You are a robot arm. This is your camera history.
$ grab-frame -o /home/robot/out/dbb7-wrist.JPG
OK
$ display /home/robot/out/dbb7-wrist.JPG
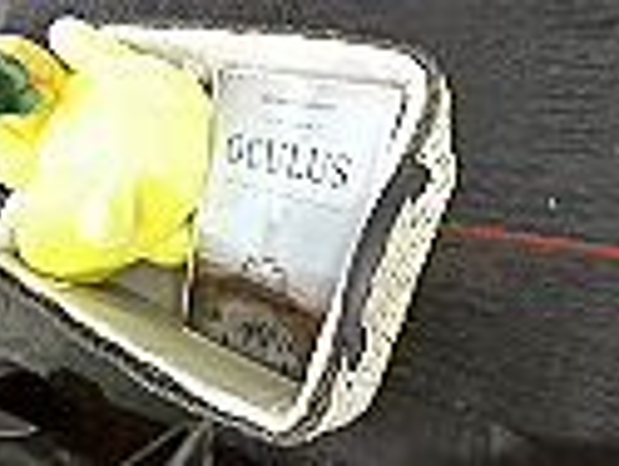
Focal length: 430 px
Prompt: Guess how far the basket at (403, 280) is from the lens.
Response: Approximately 37.9 cm.

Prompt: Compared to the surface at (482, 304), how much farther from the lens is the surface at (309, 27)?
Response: Approximately 13.1 cm.

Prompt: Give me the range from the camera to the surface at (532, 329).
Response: Approximately 40.0 cm.

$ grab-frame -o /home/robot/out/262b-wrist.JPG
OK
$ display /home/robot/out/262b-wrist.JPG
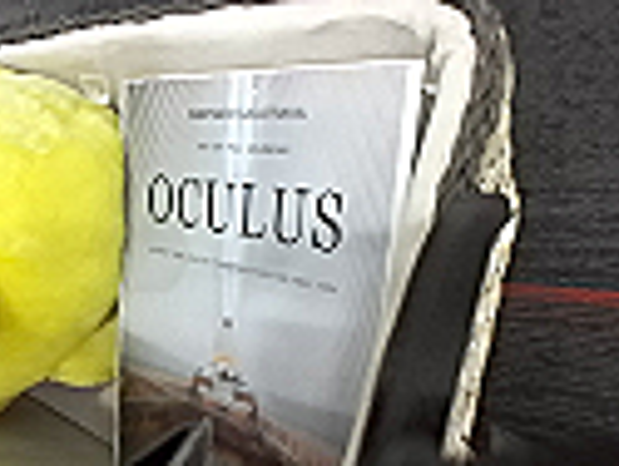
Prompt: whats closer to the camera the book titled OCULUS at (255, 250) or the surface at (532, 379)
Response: The book titled OCULUS at (255, 250).

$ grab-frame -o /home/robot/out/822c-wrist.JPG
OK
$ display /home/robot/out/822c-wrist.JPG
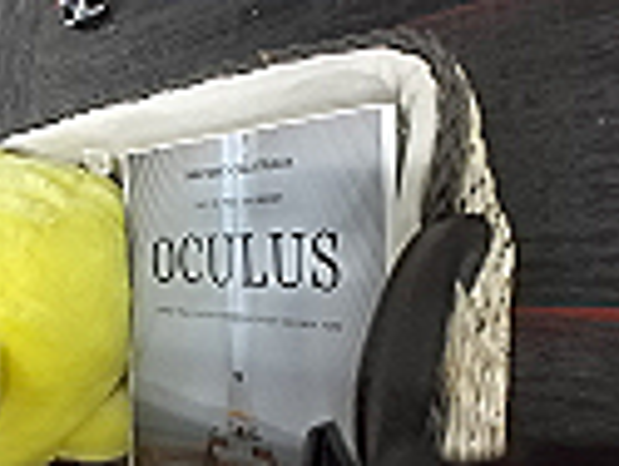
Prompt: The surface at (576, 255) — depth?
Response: Approximately 40.4 cm.

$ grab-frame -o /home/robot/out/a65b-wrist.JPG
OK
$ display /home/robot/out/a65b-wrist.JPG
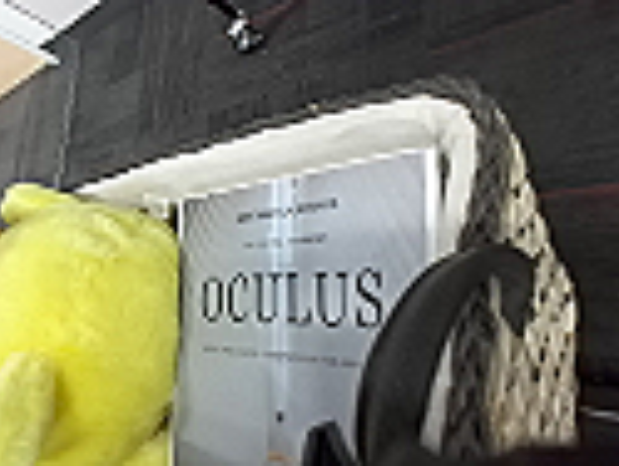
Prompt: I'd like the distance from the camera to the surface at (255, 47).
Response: Approximately 121.9 cm.

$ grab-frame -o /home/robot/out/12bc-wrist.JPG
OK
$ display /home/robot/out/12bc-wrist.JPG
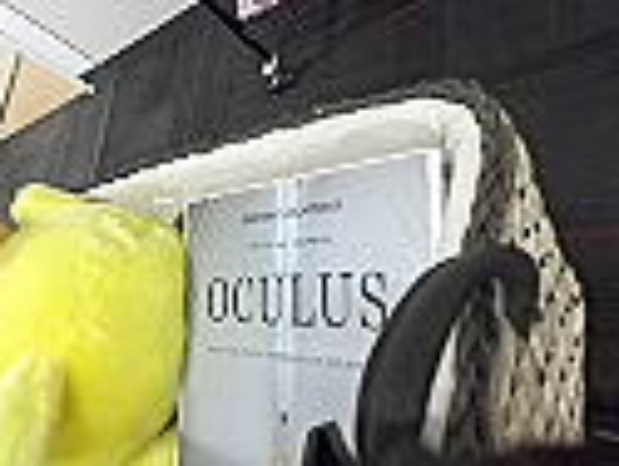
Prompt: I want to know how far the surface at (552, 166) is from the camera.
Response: Approximately 78.4 cm.

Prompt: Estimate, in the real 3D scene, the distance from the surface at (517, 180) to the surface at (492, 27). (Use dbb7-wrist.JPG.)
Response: Approximately 17.3 cm.

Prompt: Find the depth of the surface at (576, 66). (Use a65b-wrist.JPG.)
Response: Approximately 75.9 cm.

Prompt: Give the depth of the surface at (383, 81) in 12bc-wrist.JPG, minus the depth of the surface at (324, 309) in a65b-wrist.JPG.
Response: 84.1 cm.

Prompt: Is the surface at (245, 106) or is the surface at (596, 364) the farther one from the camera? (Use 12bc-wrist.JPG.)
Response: The surface at (245, 106).

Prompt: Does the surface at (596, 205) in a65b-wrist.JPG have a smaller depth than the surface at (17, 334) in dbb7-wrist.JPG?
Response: No.

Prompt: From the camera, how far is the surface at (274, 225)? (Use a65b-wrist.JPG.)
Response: Approximately 22.8 cm.

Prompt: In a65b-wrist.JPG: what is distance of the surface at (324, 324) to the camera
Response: Approximately 20.6 cm.

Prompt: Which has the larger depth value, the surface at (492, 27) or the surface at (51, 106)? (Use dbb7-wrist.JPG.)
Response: The surface at (492, 27).

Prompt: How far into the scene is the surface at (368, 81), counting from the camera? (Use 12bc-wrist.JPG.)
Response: Approximately 107.1 cm.

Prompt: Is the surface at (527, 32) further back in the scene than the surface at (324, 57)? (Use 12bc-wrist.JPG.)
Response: No.

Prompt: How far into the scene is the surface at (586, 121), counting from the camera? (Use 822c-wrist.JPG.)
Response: Approximately 41.8 cm.

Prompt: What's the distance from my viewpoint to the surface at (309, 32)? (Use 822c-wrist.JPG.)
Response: Approximately 57.8 cm.

